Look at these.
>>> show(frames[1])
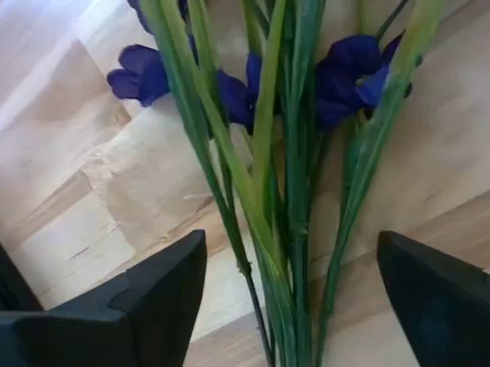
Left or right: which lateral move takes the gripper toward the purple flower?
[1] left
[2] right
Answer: 2
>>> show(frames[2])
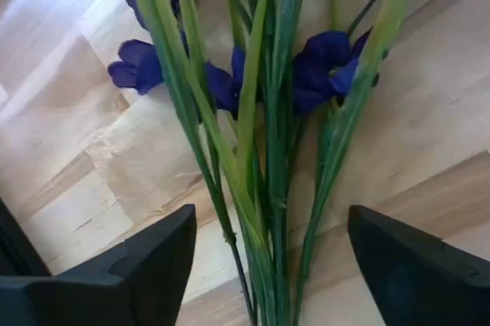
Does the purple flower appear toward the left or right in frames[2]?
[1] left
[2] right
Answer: 2
